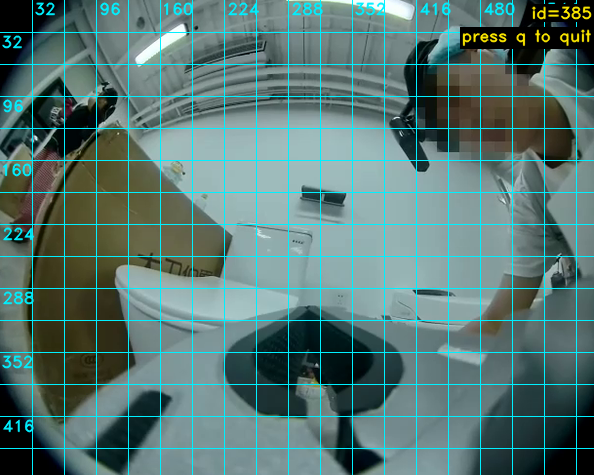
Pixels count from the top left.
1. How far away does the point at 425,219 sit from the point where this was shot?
87.6 centimeters.
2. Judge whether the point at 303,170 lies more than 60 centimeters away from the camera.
Yes.
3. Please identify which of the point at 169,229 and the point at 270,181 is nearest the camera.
The point at 169,229.
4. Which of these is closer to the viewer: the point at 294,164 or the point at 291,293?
The point at 291,293.
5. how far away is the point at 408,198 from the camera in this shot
94.9 centimeters.
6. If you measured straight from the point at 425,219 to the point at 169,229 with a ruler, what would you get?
143.5 centimeters.
